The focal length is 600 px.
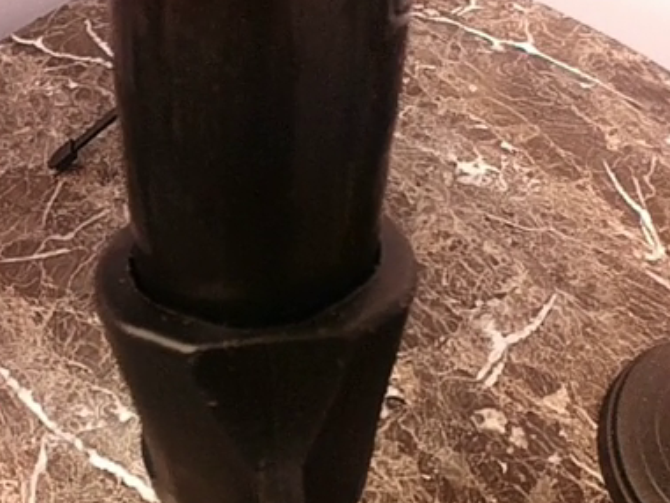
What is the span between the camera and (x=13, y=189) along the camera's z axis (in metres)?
0.341

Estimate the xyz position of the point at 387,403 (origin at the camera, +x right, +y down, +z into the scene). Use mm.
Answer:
(24, 68, 265)

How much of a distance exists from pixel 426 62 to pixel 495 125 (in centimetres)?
8.0

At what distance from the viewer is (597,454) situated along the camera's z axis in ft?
0.822

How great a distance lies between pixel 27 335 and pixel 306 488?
0.832ft

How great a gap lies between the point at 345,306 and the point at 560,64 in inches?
17.29

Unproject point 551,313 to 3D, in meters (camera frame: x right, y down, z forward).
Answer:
(0.112, 0.031, 0.297)

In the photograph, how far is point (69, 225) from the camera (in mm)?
322

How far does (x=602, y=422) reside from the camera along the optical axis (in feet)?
0.836

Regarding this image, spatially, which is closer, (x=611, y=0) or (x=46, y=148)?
(x=46, y=148)

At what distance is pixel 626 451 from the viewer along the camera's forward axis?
23.7 cm

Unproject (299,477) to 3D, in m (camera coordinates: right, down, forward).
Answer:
(-0.004, 0.029, 0.073)

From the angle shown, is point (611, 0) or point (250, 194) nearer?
point (250, 194)

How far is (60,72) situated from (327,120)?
1.425ft

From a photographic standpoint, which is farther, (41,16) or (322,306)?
(41,16)

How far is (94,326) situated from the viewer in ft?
0.927

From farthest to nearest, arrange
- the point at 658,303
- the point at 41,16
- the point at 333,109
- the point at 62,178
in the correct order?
the point at 41,16
the point at 62,178
the point at 658,303
the point at 333,109

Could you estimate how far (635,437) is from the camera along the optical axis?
0.240m

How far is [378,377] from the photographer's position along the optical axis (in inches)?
3.01

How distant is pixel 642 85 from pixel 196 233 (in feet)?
1.557

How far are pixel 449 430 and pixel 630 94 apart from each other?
31.9cm

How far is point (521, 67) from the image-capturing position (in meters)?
0.432

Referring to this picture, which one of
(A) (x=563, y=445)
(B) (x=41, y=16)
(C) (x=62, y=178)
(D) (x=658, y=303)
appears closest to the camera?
(A) (x=563, y=445)
